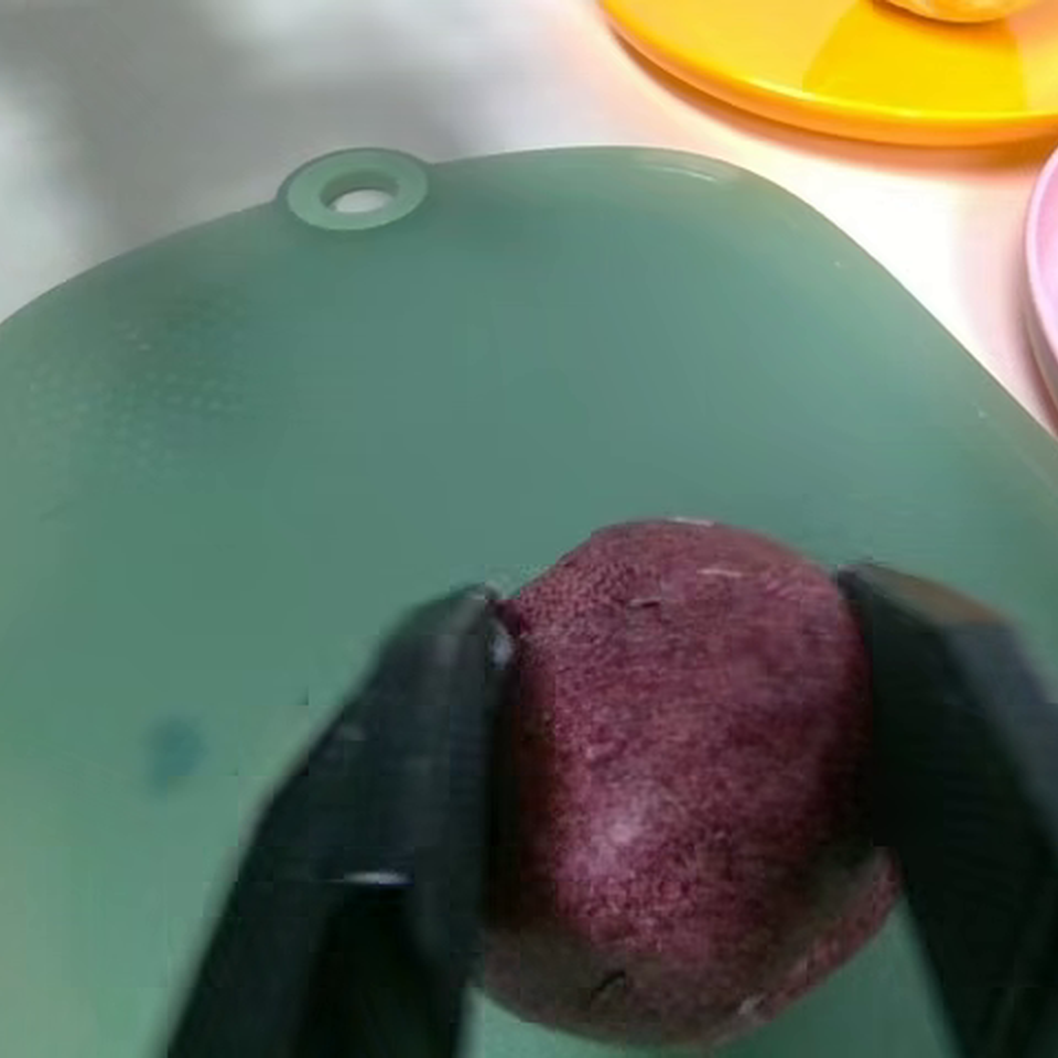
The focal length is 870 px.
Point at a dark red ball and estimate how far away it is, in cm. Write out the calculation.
Position in the image: (684, 774)
Edges: (504, 774), (859, 790)
Span in pixels = √((859 − 504)² + (790 − 774)²) = 355 px
True span ≈ 3.5 cm
Depth = focal length × true span ÷ span in pixels = 870 × 3.5 ÷ 355 = 8.6 cm
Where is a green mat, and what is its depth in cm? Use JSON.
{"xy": [150, 510], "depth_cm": 17.0}
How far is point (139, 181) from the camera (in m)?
0.23
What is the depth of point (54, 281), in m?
0.21
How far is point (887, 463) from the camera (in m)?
0.18
